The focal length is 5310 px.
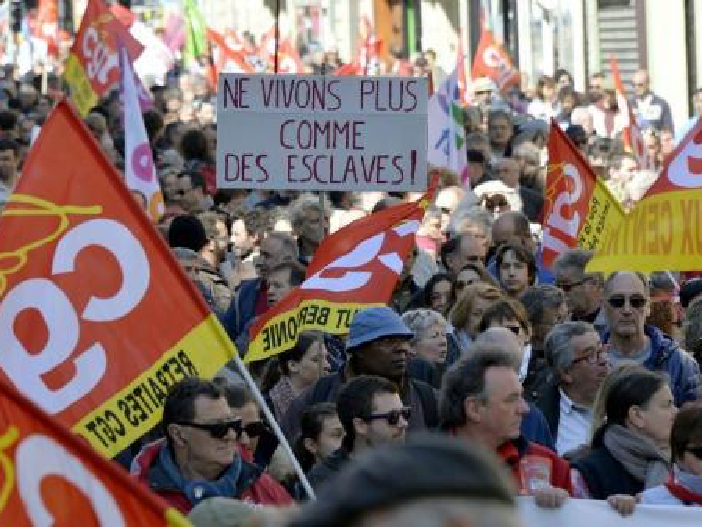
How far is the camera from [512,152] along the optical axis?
41143 millimetres

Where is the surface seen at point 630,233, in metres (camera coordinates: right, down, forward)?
(1.01, -0.11, 19.19)

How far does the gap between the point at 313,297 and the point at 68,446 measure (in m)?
10.2

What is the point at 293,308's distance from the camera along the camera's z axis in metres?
20.2

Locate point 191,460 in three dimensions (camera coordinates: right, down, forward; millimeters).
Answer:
(-420, 519, 13978)

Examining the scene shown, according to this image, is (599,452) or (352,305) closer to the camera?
(599,452)

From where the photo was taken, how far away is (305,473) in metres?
15.9

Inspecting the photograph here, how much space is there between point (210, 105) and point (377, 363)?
41.0 metres

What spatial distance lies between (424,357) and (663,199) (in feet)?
3.46

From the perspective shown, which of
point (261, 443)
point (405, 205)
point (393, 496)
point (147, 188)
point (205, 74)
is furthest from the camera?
point (205, 74)

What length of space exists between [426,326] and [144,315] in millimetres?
6096

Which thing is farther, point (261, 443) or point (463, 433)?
point (261, 443)

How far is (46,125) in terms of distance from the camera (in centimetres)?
1405

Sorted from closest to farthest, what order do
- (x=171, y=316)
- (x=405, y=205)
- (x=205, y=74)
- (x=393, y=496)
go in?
(x=393, y=496) < (x=171, y=316) < (x=405, y=205) < (x=205, y=74)

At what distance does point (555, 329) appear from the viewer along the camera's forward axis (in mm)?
18393

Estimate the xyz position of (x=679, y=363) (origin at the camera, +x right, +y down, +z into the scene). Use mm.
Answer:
(1171, 357, 18937)

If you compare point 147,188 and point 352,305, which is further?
point 147,188

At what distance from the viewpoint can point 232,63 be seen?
64.4 metres

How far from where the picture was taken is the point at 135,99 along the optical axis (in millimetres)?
31013

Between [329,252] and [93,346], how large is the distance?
8.22m

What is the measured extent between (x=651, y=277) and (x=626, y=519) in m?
10.2

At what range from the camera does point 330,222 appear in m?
30.1

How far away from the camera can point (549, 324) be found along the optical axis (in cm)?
2102
